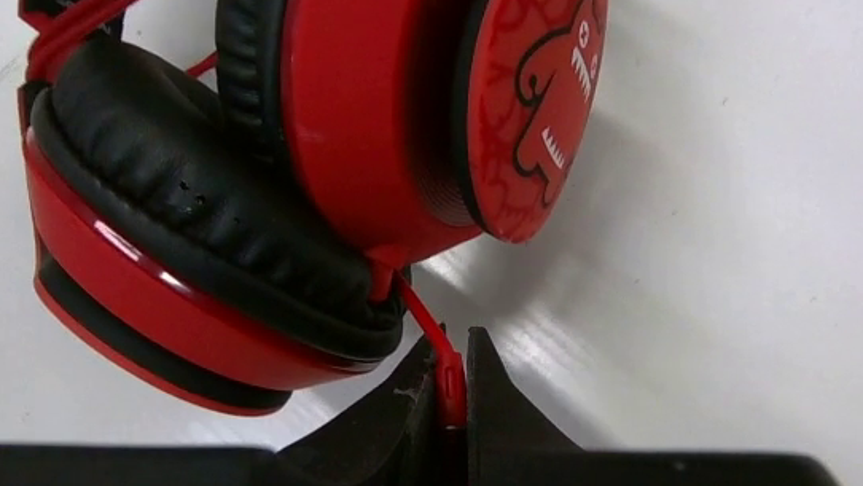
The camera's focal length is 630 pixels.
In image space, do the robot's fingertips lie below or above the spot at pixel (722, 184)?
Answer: Below
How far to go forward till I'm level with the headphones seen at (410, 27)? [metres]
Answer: 0.012 metres
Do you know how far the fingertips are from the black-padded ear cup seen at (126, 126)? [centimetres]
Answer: 8.2 centimetres
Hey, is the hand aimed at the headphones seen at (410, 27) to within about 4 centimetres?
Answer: No
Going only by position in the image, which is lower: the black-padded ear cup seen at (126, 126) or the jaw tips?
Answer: The jaw tips
